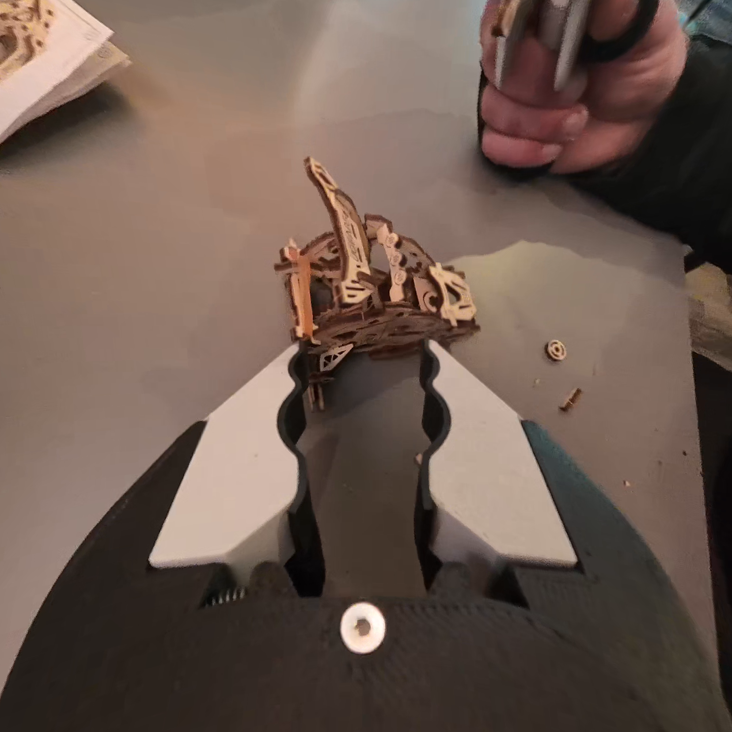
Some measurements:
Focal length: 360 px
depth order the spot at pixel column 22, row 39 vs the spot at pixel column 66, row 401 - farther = the spot at pixel column 22, row 39
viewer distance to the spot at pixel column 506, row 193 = 25.6 centimeters
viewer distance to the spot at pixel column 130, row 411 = 15.0 centimeters
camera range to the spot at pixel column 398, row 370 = 19.0 centimeters
